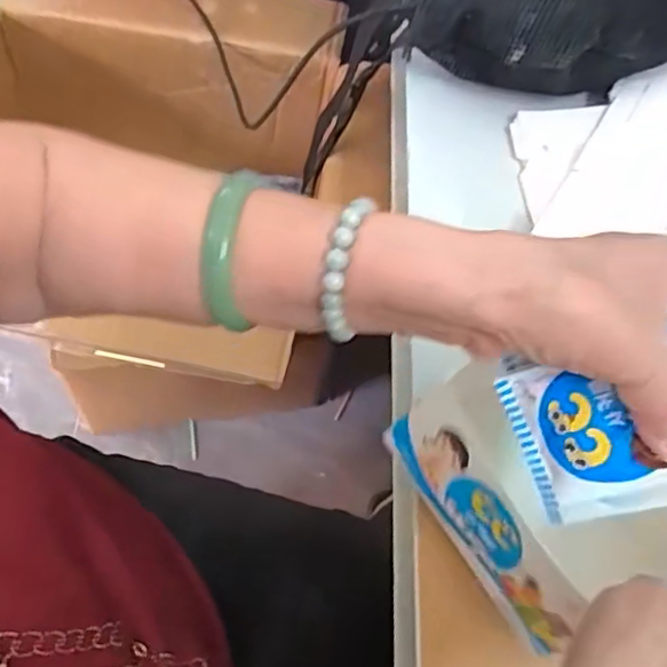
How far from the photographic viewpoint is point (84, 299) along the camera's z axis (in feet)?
1.07

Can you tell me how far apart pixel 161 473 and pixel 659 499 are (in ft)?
1.32

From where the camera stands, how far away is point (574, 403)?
0.968 feet

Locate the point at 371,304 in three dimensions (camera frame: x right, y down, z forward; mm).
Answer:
(14, -10, 291)

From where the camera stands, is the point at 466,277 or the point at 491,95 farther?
the point at 491,95

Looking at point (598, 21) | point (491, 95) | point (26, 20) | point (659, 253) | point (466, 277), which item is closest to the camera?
point (466, 277)

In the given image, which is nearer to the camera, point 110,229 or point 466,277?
point 466,277

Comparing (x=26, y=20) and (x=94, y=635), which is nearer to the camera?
(x=94, y=635)

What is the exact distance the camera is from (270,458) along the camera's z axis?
42.40 inches

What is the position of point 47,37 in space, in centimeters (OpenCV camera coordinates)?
(-33.7, -33.9, 74.3)

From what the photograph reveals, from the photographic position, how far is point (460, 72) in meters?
0.54

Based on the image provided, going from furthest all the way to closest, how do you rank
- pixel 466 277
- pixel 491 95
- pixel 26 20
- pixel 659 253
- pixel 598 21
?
pixel 26 20 → pixel 491 95 → pixel 598 21 → pixel 659 253 → pixel 466 277

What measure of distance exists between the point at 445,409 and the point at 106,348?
1.033 feet

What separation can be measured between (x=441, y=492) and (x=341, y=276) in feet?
0.47

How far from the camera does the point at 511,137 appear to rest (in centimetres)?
54.8

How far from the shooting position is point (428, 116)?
592mm

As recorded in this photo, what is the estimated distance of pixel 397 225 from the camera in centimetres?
28.0

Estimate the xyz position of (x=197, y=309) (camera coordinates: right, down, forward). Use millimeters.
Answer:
(-72, -10, 326)

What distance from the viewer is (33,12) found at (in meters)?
0.72

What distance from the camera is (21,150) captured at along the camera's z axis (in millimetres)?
304

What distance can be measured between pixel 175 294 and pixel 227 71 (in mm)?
510

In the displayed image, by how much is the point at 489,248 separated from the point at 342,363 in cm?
85.5

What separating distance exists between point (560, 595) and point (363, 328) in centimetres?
15.4
